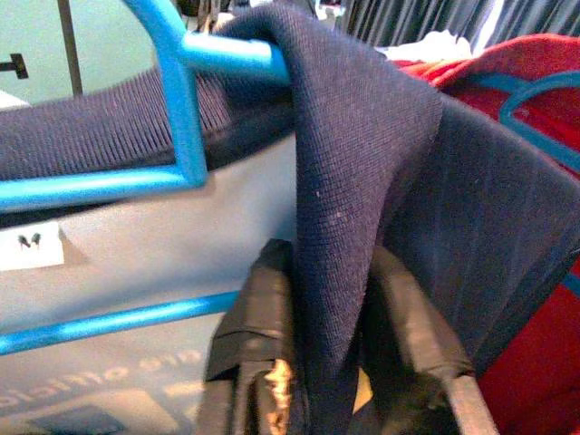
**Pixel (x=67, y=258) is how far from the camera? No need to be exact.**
The camera is 4 inches from pixel (x=67, y=258).

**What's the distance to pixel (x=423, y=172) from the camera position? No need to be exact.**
Somewhere near 4 inches.

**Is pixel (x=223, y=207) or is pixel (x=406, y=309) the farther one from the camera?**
Pixel (x=223, y=207) is deeper.

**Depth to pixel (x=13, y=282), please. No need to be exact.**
Somewhere near 4 inches.

